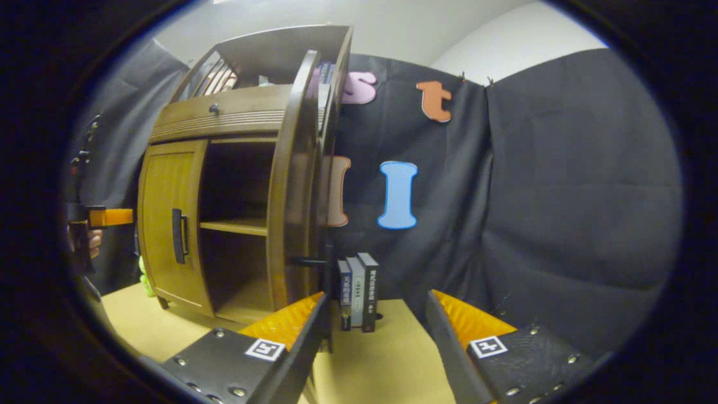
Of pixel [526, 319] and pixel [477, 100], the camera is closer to pixel [526, 319].
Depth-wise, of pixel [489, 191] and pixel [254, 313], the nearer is pixel [254, 313].
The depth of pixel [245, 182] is 28.2 inches.
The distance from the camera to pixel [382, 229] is 33.4 inches.
